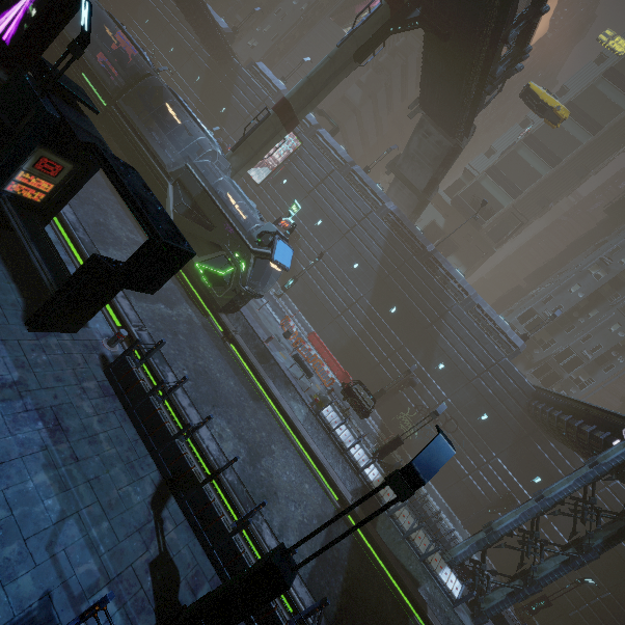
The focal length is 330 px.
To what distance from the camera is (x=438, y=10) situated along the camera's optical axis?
2001 cm

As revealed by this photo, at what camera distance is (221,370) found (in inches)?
602

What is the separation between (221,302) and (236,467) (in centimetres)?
838

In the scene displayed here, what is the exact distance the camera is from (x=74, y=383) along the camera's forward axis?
732 cm

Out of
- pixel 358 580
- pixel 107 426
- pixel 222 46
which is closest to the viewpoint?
pixel 107 426

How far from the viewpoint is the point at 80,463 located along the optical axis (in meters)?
6.27

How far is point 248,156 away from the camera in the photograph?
74.3ft

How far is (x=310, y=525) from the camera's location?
12.7m

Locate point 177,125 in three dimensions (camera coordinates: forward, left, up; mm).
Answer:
(18907, 7692, 10628)

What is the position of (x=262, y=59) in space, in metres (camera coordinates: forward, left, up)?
(52.24, 7.88, 39.54)

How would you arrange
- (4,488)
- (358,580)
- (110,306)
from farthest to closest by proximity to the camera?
(358,580)
(110,306)
(4,488)

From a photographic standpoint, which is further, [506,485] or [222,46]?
[222,46]

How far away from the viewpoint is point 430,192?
34.5m

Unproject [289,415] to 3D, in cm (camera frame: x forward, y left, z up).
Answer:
(1612, 114, -503)

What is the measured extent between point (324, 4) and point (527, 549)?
69.7m

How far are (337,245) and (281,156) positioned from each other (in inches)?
465

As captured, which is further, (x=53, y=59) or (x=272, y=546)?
(x=53, y=59)

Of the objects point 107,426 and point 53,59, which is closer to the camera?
point 107,426

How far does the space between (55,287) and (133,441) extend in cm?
388

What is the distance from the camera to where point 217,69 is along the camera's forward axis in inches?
1531

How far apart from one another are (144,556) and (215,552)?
1.55 m

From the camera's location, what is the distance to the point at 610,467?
49.8 ft

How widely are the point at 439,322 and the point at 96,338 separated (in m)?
27.6
